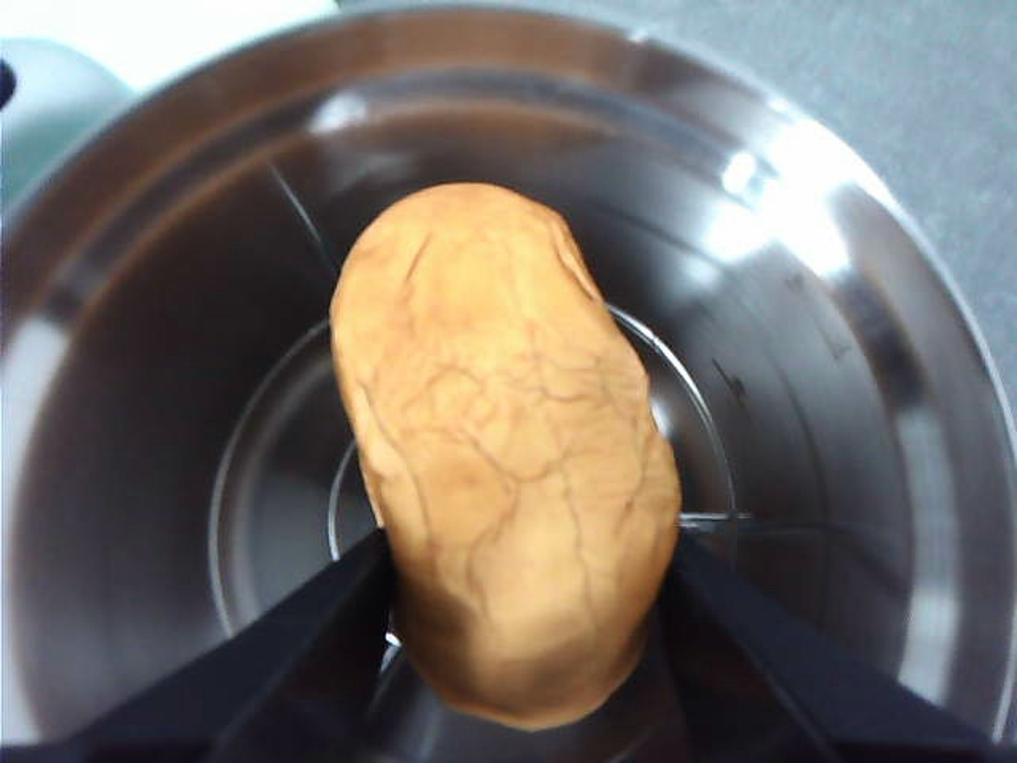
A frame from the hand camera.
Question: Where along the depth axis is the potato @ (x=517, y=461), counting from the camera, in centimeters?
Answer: 10

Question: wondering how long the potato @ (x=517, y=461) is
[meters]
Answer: 0.09

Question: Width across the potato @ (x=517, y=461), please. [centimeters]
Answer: 4

